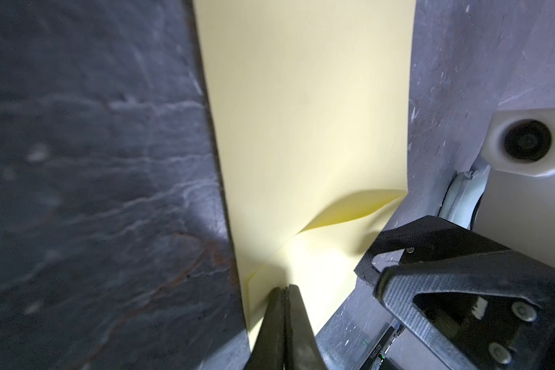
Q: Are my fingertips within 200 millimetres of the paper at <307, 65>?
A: Yes
